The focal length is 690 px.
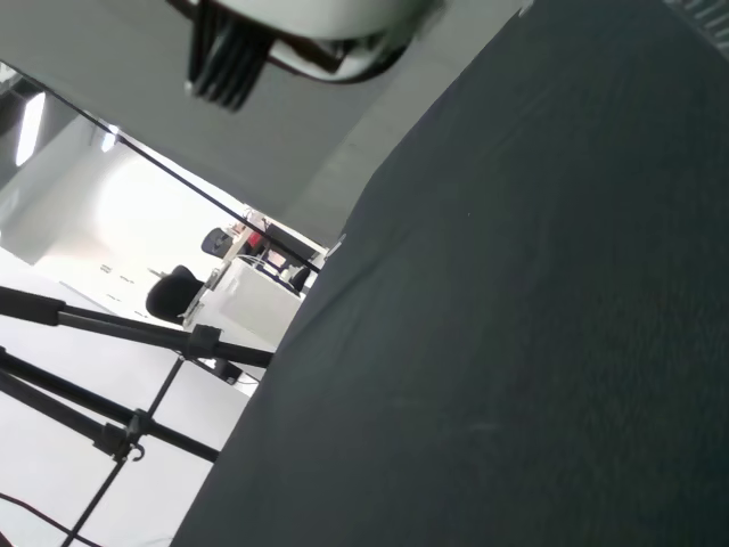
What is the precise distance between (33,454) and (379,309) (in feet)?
7.096

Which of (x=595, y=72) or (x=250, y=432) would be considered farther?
(x=250, y=432)

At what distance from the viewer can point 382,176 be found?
0.879 metres

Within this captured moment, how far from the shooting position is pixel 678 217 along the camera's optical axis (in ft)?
0.751

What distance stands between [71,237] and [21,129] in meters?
1.231

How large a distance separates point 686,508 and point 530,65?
0.446 m

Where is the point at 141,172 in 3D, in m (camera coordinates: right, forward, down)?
(-2.605, 8.077, -1.181)

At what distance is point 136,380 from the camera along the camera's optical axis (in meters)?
2.574

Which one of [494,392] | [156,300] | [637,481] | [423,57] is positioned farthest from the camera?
[156,300]

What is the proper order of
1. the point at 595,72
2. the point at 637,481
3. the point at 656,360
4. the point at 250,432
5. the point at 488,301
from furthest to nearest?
the point at 250,432
the point at 595,72
the point at 488,301
the point at 656,360
the point at 637,481

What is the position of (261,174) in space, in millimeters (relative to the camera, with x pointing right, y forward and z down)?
(-343, 2247, -323)

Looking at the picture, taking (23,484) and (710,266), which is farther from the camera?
(23,484)

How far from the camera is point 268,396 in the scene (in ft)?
2.183

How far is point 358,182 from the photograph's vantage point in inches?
85.88

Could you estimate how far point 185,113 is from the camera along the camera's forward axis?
2051 mm

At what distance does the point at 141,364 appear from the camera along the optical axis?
103.13 inches

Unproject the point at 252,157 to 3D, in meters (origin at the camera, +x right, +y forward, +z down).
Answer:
(-0.362, 2.190, -0.368)

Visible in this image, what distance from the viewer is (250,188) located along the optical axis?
7.593ft

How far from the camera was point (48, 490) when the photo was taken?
7.345 feet

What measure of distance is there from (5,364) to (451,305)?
32.26 inches

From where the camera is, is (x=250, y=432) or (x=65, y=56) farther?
(x=65, y=56)

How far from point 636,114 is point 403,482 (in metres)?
0.188

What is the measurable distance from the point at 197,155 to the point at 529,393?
6.891ft
